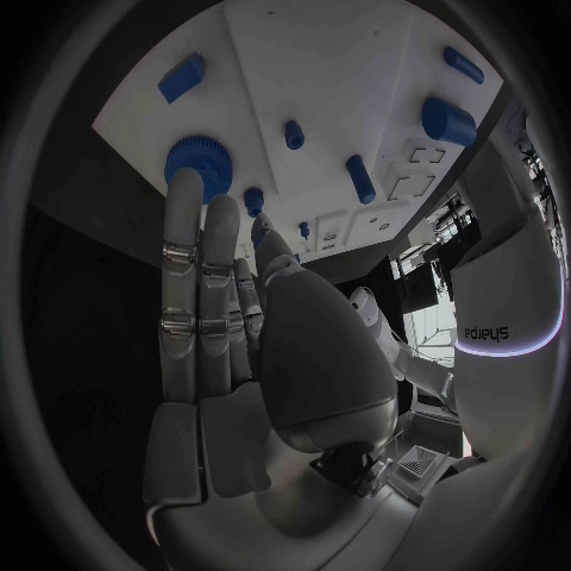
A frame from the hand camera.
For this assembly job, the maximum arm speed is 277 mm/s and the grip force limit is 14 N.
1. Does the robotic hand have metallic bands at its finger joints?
Yes, it does.
2. does the gear near (196,161) exceed 60 mm in distance from the camera
Return JSON.
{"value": true}
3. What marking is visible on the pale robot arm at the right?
The arm bears the word "sharpa" in dark lettering, which appears upside down.
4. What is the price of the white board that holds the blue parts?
The price of the board cannot be determined from the photo.
5. Say the depth of the spot at (421,339). Report lengths in mm. Roughly is fine. Return JSON.
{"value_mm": 2182}
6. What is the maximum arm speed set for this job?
The maximum arm speed is set at 277 mm/s.
